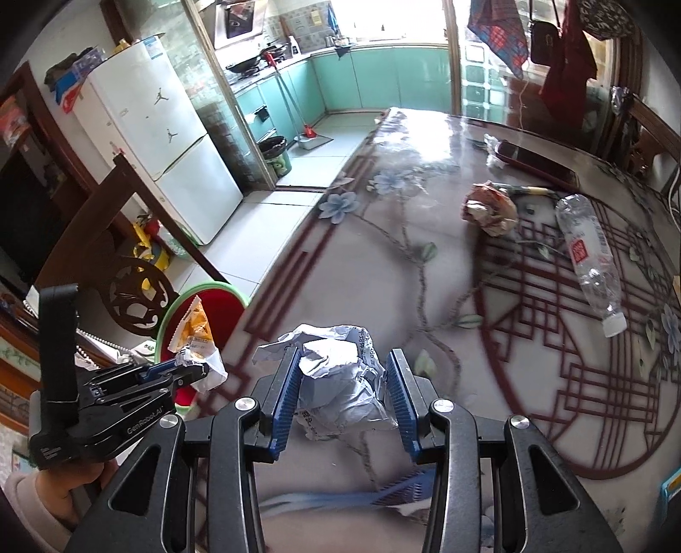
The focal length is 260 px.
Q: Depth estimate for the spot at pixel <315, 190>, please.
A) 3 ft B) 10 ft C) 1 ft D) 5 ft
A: D
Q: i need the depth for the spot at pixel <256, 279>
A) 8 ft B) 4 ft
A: B
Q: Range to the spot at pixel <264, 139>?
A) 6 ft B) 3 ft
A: A
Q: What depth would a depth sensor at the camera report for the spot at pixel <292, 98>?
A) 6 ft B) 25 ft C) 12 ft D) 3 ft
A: A
